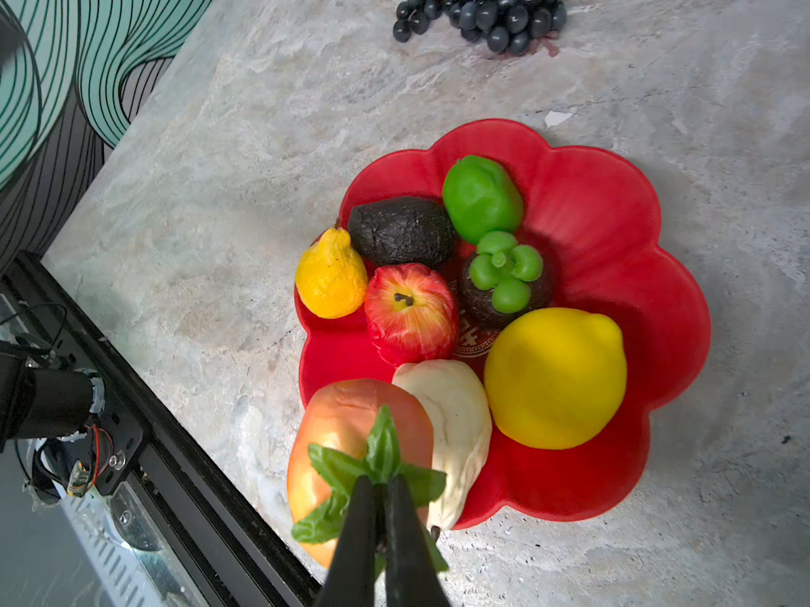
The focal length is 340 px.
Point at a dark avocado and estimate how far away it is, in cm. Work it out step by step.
Position in the image: (401, 230)
Edge pixels: (347, 228), (455, 233)
Size in pixels = sqrt((455 - 347)^2 + (233 - 228)^2) = 108 px
True size ≈ 8.0 cm
Depth = focal length * true size / size in pixels = 340 * 8.0 / 108 = 25.2 cm
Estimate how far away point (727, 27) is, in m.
0.26
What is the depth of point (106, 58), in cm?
50.2
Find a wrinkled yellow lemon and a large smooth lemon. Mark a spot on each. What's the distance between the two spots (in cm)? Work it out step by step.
Wrinkled yellow lemon: at (330, 276), depth ≈ 23.1 cm
Large smooth lemon: at (556, 359), depth ≈ 17.4 cm
Offset across the image ≈ 13.0 cm
Depth offset = 23.1 - 17.4 = 5.7 cm
Distance = sqrt(offset across the image^2 + depth offset^2) = sqrt(13.0^2 + 5.7^2) = 14.2 cm
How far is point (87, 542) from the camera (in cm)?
33.0
